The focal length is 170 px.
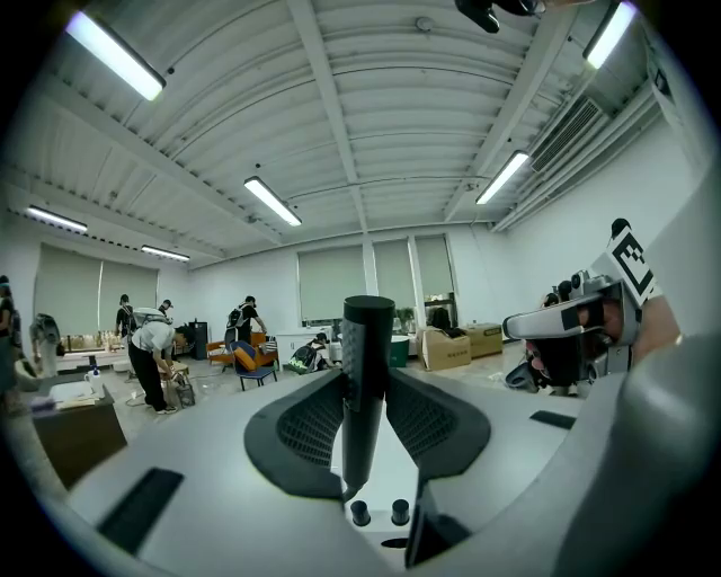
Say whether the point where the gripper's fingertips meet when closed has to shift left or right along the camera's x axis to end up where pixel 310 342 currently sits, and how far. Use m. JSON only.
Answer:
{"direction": "left", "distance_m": 0.830}

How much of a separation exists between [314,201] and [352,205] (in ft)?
2.041

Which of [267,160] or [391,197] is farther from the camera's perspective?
[391,197]

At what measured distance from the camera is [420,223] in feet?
10.275

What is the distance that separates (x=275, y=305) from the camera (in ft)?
11.446

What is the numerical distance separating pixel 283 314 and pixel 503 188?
4.878 m

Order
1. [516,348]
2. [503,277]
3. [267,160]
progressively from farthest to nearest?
[503,277] → [516,348] → [267,160]

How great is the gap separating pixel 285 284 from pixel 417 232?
3.041 m

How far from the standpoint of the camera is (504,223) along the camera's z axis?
267.1 cm

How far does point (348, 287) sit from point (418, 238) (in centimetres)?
181.6

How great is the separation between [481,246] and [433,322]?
1943 millimetres

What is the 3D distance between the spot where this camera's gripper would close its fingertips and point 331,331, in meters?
3.445

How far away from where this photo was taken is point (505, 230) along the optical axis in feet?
10.112

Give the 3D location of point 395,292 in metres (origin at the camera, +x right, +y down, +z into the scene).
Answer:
(0.669, 0.117, 3.366)

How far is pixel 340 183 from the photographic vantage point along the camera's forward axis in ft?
6.948

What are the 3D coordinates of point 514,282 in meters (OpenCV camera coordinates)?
(3.234, -0.092, 2.917)

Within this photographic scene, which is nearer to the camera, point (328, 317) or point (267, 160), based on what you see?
point (267, 160)

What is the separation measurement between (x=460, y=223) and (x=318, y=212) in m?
2.929

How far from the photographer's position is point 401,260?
11.245 feet

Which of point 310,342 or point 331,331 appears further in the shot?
point 331,331

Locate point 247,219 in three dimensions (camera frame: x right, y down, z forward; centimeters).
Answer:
(-163.6, -95.9, 204.7)

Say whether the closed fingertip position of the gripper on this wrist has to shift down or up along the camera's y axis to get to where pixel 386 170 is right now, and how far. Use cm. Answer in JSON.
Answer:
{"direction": "up", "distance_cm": 156.6}

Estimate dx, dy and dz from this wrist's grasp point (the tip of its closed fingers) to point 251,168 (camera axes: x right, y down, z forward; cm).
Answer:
(-130.7, -144.0, 143.1)

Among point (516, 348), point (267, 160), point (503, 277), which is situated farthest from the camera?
point (503, 277)

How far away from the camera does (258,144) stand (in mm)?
1261

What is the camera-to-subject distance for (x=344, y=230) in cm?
329.4

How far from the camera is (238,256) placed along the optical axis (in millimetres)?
3505
